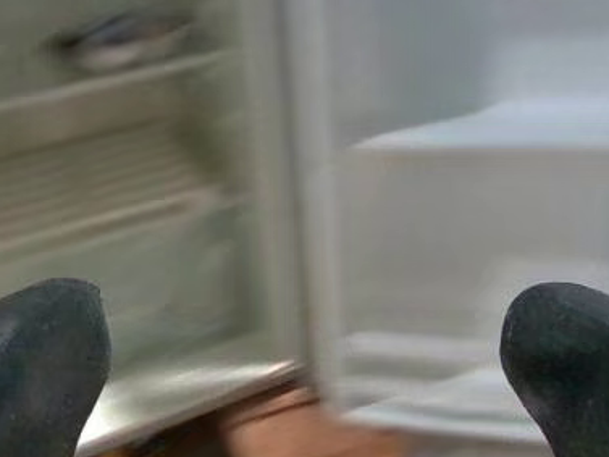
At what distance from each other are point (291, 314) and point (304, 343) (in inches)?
1.70

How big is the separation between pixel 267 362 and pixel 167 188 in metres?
0.279

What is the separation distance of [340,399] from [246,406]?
0.196m

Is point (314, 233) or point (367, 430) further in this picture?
point (367, 430)

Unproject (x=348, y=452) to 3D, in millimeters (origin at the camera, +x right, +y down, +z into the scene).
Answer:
(58, 299, 859)

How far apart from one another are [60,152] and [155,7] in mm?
241

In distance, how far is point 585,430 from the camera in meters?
0.084

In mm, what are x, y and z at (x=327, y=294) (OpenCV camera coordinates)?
(23, 69, 679)

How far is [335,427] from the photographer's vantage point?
2.880 feet

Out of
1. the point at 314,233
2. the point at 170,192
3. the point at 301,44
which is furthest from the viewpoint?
the point at 170,192

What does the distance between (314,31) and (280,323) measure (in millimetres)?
436

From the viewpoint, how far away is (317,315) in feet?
2.319

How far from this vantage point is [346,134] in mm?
597

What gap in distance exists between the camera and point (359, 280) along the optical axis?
26.75 inches

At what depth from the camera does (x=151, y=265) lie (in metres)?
0.838

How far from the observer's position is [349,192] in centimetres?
62.0

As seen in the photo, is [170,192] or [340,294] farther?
[170,192]

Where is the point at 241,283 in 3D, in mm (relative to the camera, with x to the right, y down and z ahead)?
(-88, 78, 913)

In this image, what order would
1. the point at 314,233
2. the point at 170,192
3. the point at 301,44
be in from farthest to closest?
the point at 170,192
the point at 314,233
the point at 301,44

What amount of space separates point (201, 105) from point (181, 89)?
7.4 centimetres

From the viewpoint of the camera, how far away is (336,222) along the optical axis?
2.079ft

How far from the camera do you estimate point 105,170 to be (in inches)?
34.63

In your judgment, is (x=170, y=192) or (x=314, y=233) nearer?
(x=314, y=233)
